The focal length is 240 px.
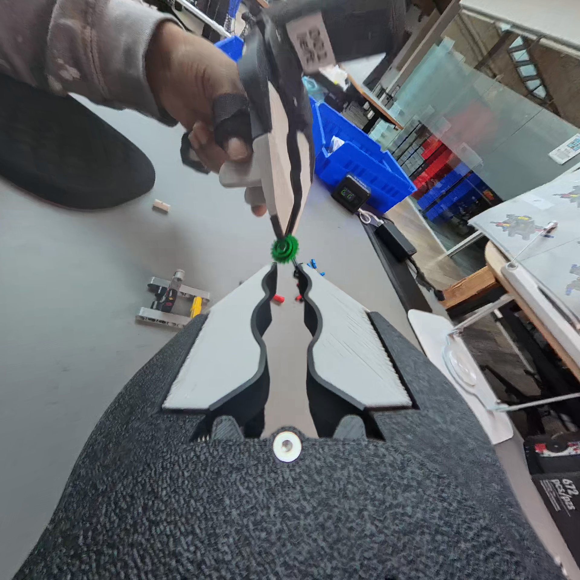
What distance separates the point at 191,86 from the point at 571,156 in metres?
4.493

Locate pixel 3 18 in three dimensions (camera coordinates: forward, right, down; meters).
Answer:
(0.187, -0.220, -0.209)

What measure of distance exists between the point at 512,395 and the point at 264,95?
2941 mm

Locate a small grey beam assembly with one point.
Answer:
(175, 301)

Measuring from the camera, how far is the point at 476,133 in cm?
376.7

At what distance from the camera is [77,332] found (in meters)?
0.171

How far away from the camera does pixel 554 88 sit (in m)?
3.118

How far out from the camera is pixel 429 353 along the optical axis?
1.338ft

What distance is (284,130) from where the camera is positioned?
0.567 ft

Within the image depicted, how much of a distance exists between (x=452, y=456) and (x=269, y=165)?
16.6 centimetres

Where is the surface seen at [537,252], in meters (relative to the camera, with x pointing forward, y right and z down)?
(0.349, 0.355, -0.054)

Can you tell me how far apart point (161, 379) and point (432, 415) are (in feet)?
0.242

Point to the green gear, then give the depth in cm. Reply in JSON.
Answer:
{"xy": [284, 249], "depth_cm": 17.0}

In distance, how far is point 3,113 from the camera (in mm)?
212

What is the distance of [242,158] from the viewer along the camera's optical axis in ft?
0.583

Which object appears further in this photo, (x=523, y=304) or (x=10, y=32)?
(x=523, y=304)

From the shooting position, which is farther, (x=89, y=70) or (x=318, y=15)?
(x=89, y=70)

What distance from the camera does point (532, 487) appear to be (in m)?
0.361

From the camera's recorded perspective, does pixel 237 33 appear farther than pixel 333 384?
Yes
